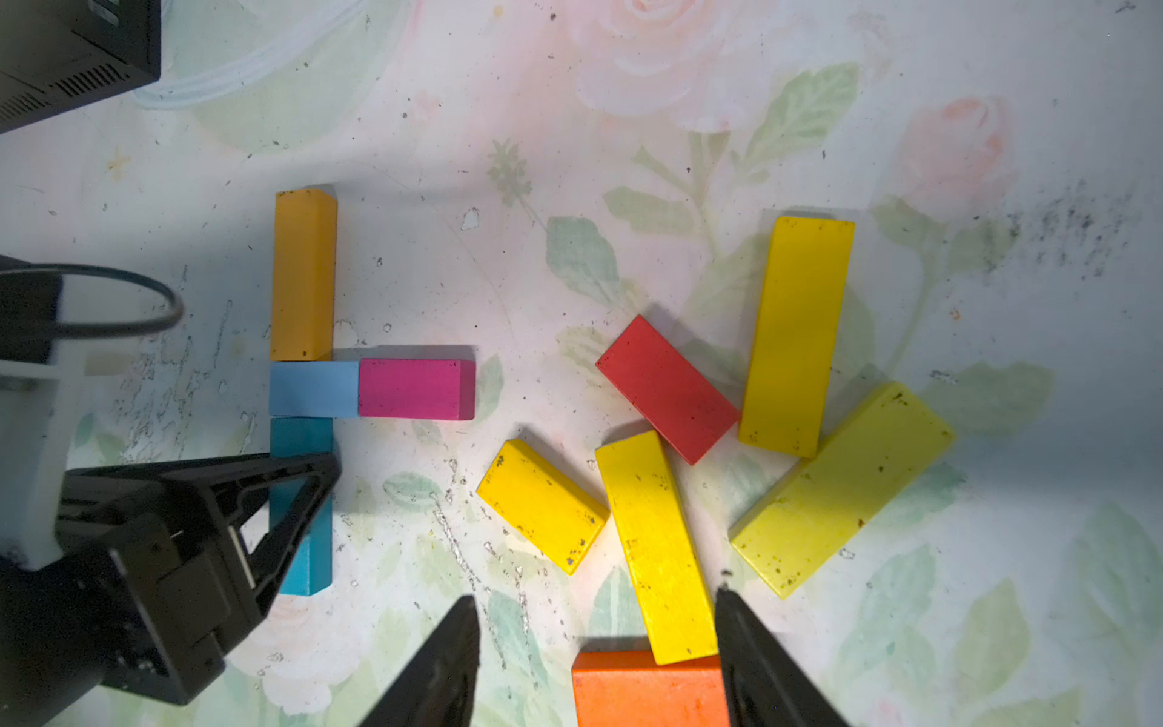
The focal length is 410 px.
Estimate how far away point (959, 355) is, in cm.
16.4
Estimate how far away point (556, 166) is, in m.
0.210
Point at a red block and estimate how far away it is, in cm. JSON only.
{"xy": [668, 388], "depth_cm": 17.8}
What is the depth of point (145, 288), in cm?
28.3
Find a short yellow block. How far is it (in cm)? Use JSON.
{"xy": [543, 504], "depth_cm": 19.0}
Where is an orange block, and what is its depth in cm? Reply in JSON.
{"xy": [647, 689], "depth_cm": 17.7}
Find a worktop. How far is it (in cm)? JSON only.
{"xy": [409, 263], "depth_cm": 23.0}
